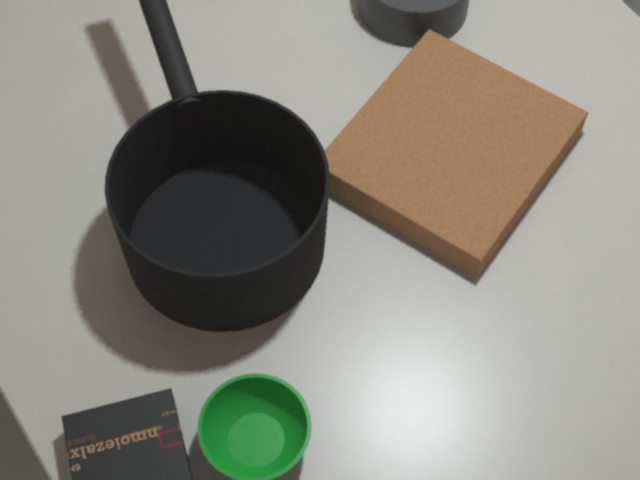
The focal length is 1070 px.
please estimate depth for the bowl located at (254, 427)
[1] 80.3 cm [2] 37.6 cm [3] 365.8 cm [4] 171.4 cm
1
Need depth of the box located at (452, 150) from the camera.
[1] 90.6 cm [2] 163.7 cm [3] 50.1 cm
1
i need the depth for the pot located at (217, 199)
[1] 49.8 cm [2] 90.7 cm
2
